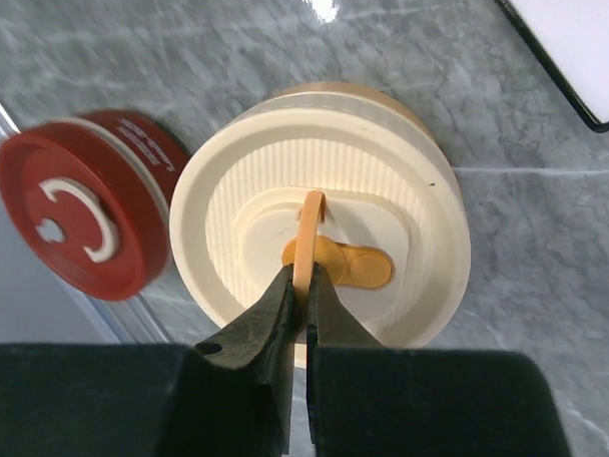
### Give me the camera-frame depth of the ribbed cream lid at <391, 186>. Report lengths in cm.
~13.1 centimeters.

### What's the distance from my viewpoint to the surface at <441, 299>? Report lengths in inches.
~5.6 inches.

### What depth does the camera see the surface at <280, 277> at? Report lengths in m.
~0.128 meters.

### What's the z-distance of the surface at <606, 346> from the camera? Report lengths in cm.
~21.3 centimeters.

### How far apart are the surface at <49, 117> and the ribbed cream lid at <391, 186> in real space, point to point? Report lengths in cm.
~28.5 centimeters.

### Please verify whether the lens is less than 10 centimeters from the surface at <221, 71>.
No.

